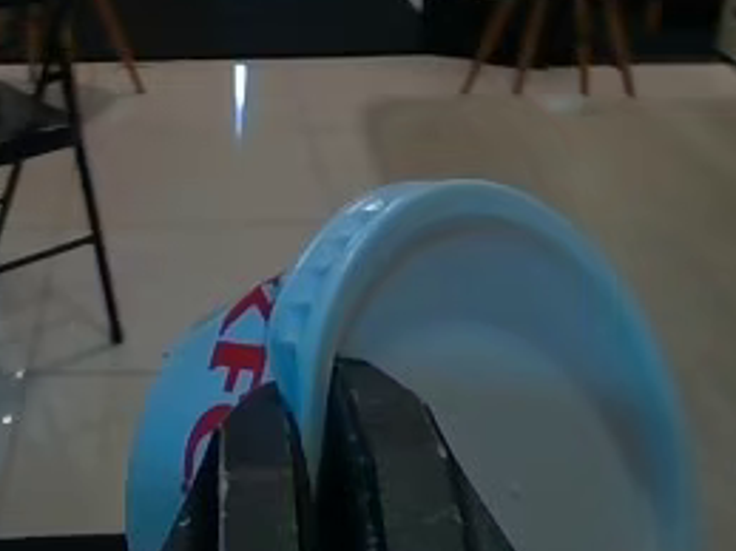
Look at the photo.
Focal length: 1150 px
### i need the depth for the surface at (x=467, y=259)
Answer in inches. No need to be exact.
5 inches

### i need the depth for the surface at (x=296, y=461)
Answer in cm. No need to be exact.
9 centimetres

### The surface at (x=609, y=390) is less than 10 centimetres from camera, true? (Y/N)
N

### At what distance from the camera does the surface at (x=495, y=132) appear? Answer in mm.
727 millimetres

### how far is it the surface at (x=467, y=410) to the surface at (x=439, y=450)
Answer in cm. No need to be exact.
5 centimetres

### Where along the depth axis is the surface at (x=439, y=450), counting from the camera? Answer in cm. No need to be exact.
9 centimetres

